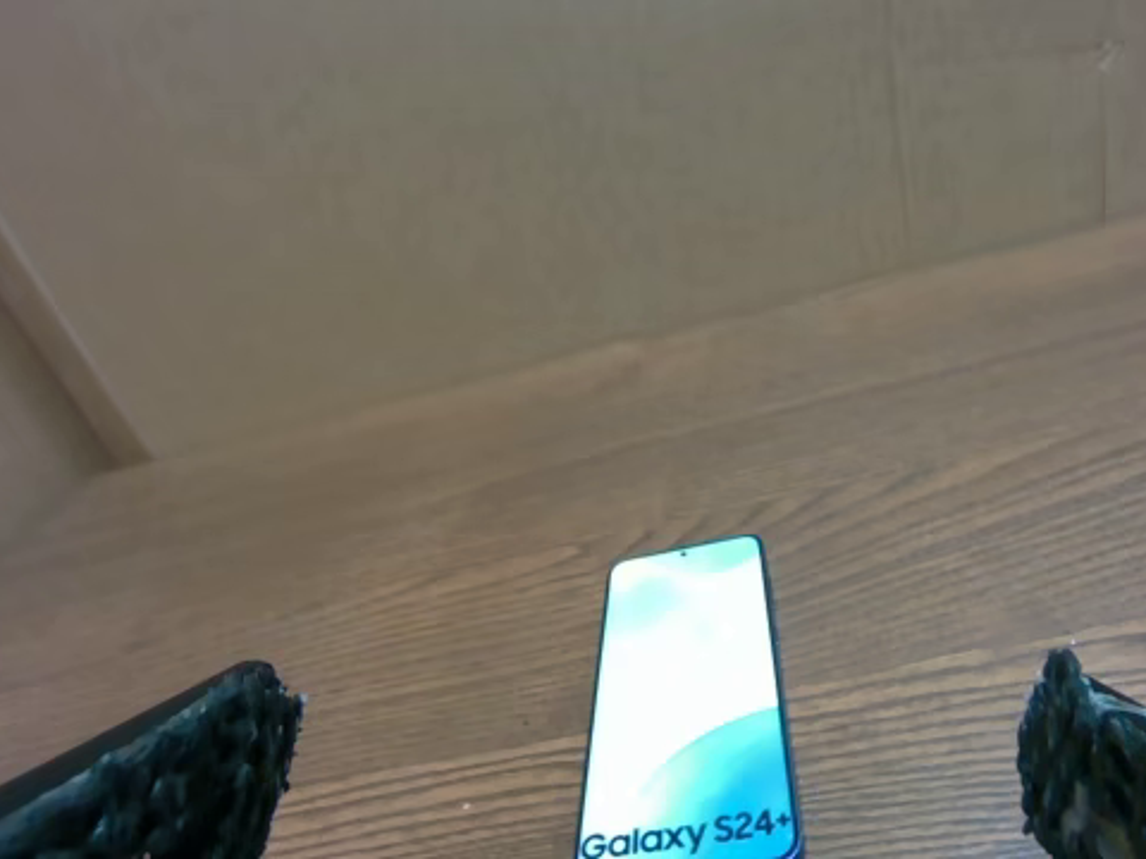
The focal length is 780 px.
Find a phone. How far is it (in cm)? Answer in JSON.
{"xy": [691, 788], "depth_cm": 26.1}
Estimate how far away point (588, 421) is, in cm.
52.7
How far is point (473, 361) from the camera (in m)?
0.636
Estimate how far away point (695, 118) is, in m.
0.548
